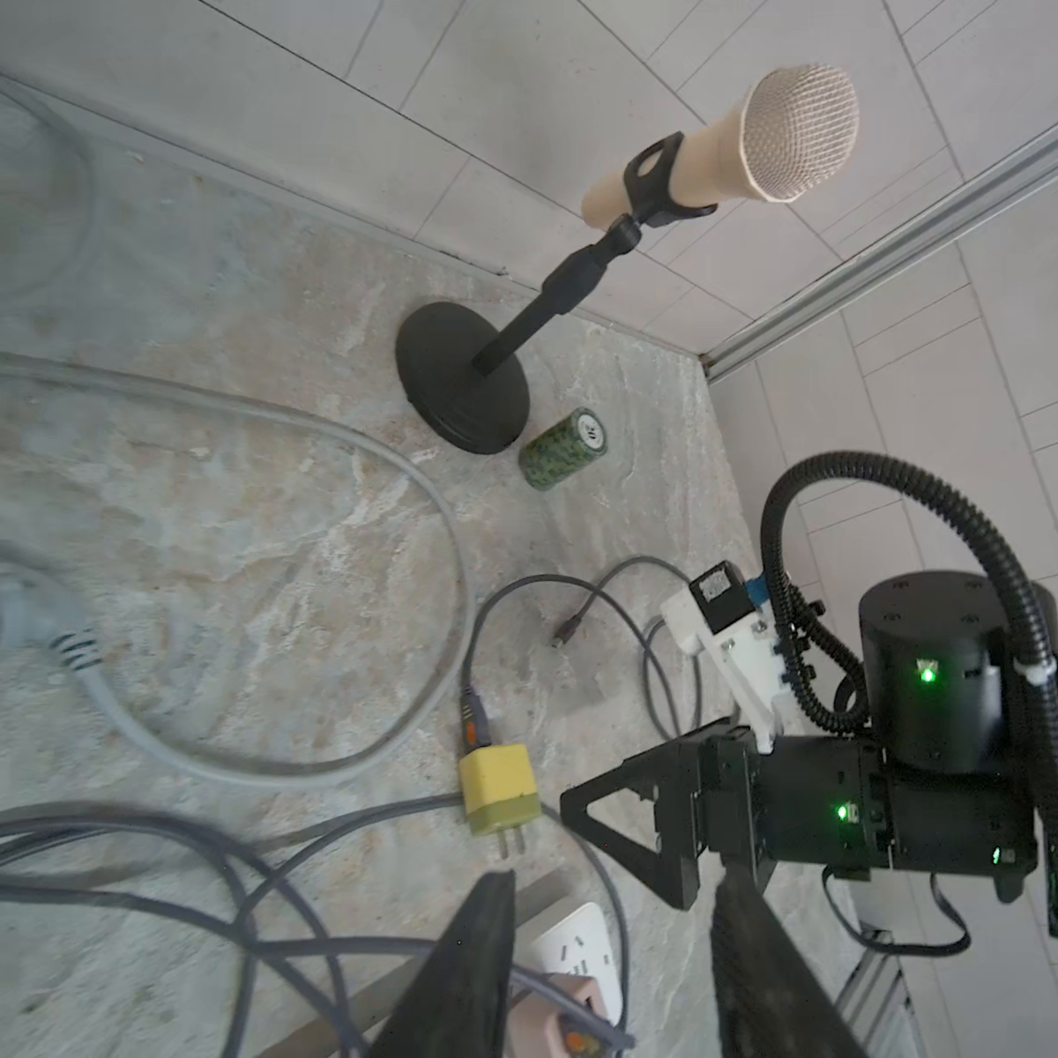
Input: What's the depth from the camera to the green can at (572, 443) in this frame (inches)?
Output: Roughly 17.5 inches.
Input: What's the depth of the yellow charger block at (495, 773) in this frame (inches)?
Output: Roughly 14.1 inches.
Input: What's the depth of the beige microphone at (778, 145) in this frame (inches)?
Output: Roughly 10.1 inches.
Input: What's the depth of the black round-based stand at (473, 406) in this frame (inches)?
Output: Roughly 17.2 inches.
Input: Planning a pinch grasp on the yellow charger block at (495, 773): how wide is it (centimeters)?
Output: I'd put it at 4.3 centimeters.
